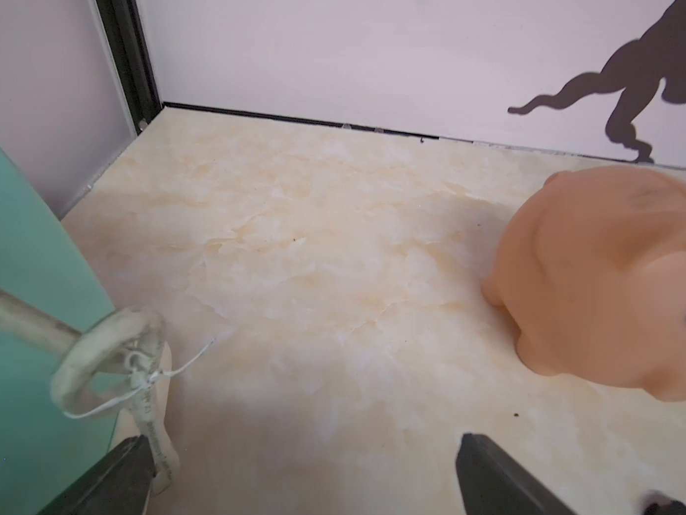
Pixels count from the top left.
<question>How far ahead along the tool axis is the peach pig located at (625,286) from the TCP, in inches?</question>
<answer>2.5</answer>
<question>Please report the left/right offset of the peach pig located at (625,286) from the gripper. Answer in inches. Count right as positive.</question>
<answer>+5.6</answer>
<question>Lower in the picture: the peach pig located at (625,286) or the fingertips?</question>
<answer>the fingertips</answer>
